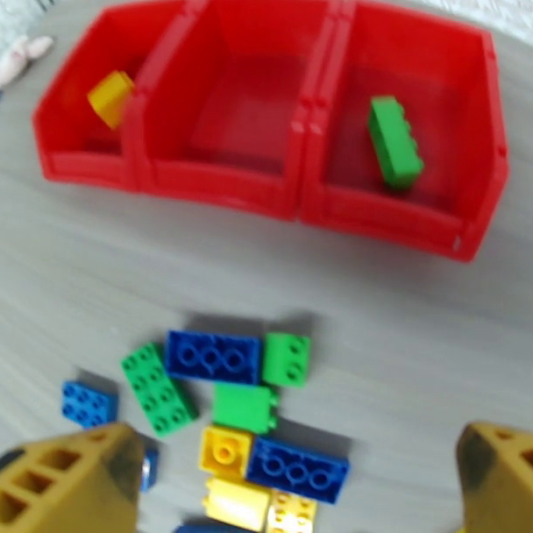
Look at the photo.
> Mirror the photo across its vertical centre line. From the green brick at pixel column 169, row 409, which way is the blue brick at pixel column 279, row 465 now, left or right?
Left
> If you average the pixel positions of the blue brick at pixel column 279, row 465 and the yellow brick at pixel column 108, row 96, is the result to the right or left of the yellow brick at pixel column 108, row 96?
Right
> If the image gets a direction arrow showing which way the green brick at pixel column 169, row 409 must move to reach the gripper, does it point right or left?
Right
